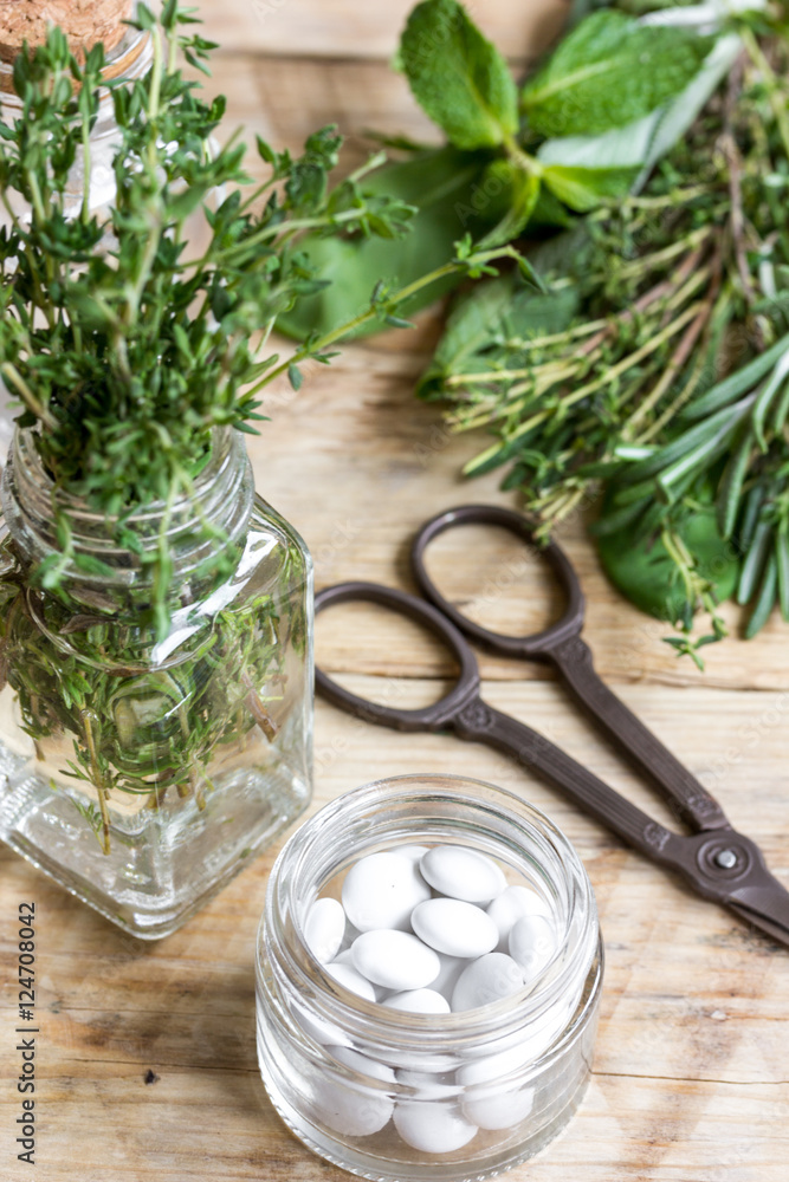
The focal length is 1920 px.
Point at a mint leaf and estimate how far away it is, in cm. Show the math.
Position in the image: (610, 73)
Edges: (523, 109), (712, 38)
Size in pixels = sqrt((712 - 523)^2 + (109 - 38)^2) = 202 px
Real size: about 3.9 cm
Depth = focal length * real size / size in pixels = 1920 * 3.9 / 202 = 37.1 cm
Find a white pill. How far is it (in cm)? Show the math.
Position in the image: (395, 960)
Edges: (351, 947), (438, 972)
Size in pixels = sqrt((438 - 351)^2 + (972 - 947)^2) = 91 px
Real size: about 1.2 cm
Depth = focal length * real size / size in pixels = 1920 * 1.2 / 91 = 25.3 cm
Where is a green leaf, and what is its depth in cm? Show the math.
Position in the image: (405, 257)
Edges: (289, 335), (487, 162)
Size in pixels = sqrt((487 - 289)^2 + (335 - 162)^2) = 263 px
Real size: about 5.2 cm
Depth = focal length * real size / size in pixels = 1920 * 5.2 / 263 = 38.0 cm
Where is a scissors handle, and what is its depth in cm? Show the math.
Position in the image: (566, 777)
Edges: (464, 706), (674, 852)
Size in pixels = sqrt((674 - 464)^2 + (852 - 706)^2) = 256 px
Real size: about 4.2 cm
Depth = focal length * real size / size in pixels = 1920 * 4.2 / 256 = 31.5 cm
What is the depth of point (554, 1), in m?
0.439
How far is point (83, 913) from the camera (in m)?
0.302
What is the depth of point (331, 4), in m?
0.438
